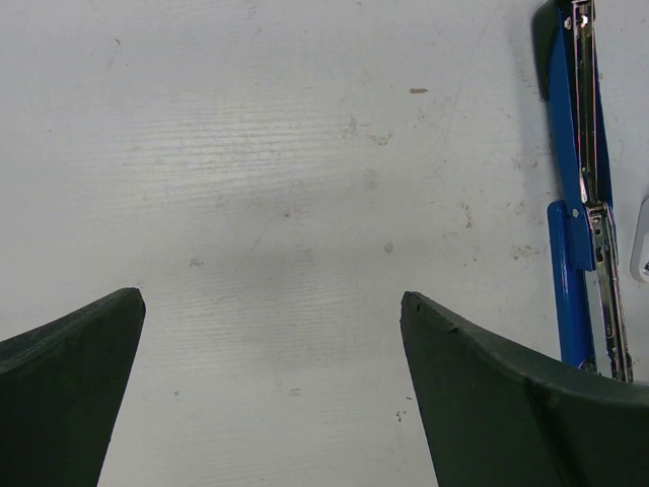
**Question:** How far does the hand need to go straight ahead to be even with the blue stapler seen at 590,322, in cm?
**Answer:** Approximately 7.8 centimetres

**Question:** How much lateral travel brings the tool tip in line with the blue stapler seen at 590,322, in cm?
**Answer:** Right: 22.4 centimetres

